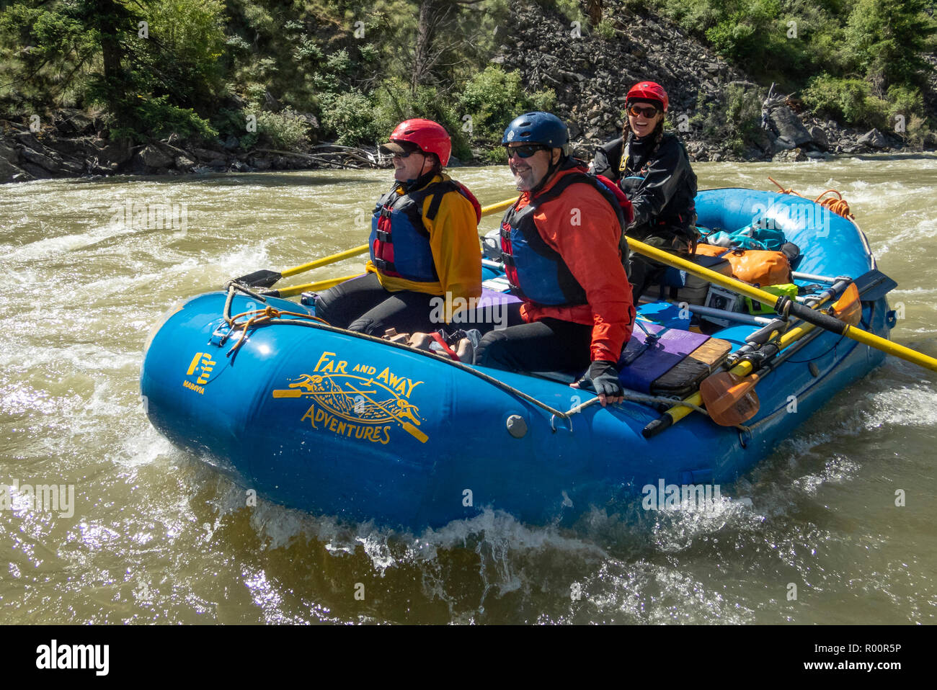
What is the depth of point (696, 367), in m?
3.15
